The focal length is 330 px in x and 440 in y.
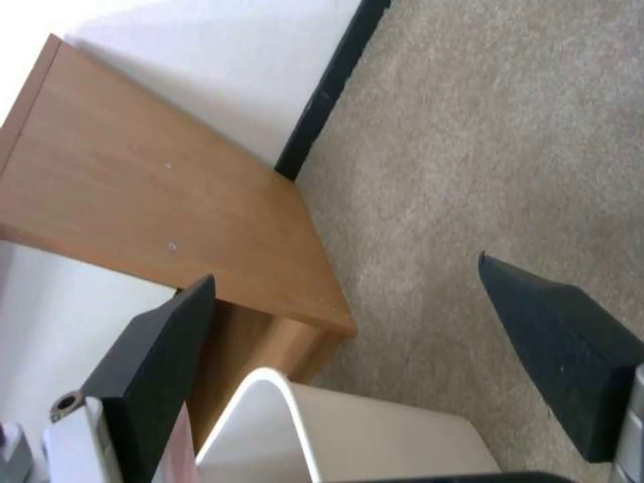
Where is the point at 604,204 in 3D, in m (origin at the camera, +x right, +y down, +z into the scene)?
(0.287, -0.029, 0.332)

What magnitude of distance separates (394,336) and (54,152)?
43.4 centimetres

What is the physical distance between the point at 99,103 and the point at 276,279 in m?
0.29

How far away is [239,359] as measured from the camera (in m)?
0.60

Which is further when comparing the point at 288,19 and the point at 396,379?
the point at 288,19

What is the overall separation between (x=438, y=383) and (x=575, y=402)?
352mm

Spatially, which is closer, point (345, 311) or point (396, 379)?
point (396, 379)

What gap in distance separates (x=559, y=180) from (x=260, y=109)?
0.49 meters

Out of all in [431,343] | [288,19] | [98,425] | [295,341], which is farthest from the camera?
[288,19]

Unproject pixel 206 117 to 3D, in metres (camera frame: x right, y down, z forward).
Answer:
(-0.216, -0.173, 0.600)

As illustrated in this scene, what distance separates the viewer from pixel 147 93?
1.738ft

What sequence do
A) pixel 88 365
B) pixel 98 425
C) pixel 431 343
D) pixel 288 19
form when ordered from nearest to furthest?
pixel 98 425
pixel 88 365
pixel 431 343
pixel 288 19

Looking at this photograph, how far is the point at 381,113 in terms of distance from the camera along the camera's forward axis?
58.6 centimetres

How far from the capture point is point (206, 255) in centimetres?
38.7

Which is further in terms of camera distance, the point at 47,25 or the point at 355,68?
the point at 355,68

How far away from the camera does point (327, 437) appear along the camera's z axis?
7.25 inches

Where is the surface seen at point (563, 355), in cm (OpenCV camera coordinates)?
(6.3, 2.2, 8.5)

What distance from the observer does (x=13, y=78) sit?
467 millimetres

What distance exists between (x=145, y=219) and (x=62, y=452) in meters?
0.33

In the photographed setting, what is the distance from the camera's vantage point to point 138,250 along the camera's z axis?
0.32m

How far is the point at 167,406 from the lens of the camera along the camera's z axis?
0.297 ft

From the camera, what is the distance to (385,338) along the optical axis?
0.48 m

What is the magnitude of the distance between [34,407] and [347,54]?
614 millimetres
